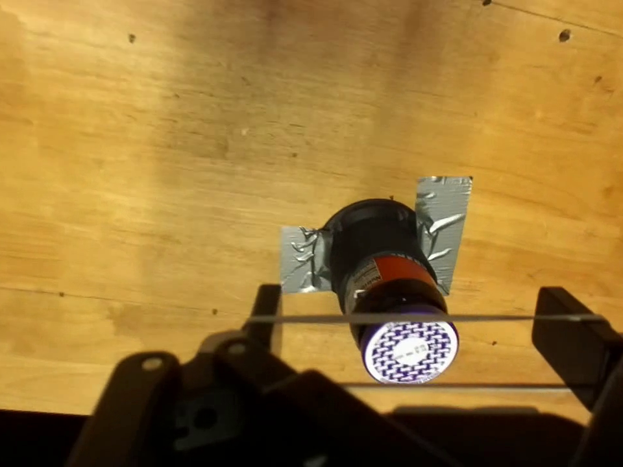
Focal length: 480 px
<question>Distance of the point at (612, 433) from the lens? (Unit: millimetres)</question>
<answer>77 millimetres</answer>
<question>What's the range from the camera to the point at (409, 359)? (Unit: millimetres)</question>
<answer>314 millimetres</answer>
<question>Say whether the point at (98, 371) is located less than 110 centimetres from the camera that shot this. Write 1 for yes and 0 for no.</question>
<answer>1</answer>
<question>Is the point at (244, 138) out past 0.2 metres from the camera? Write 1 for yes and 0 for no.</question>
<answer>1</answer>
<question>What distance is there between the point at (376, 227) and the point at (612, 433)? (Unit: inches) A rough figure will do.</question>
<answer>12 inches</answer>
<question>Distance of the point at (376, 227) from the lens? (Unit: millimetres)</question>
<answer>391 millimetres</answer>
